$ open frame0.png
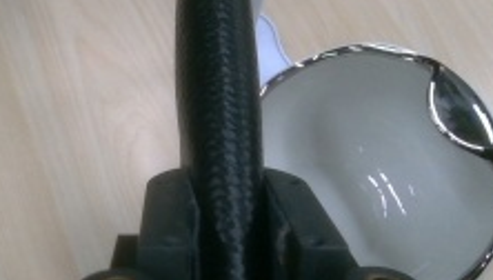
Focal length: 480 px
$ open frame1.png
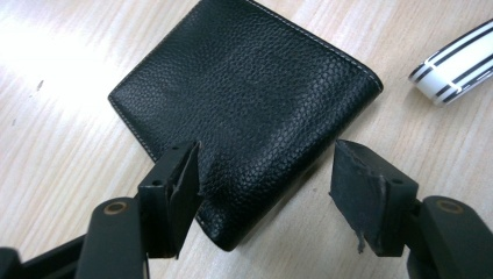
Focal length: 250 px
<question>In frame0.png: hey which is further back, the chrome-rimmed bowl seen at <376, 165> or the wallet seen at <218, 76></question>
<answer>the chrome-rimmed bowl</answer>
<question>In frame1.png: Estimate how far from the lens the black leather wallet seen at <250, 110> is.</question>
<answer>11.9 centimeters</answer>
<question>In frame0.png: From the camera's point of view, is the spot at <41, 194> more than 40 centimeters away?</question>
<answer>no</answer>
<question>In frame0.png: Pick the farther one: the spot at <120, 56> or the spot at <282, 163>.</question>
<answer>the spot at <120, 56></answer>
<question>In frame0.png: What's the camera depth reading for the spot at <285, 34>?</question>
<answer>37.7 centimeters</answer>
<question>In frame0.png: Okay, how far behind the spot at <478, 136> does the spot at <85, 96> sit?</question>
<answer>10.1 centimeters</answer>
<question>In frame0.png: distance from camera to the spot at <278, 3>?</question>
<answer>39.0 centimeters</answer>
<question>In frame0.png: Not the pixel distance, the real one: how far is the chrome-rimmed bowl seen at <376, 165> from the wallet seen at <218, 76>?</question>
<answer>17.7 centimeters</answer>
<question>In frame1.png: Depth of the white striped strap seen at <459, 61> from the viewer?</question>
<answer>9.0 centimeters</answer>
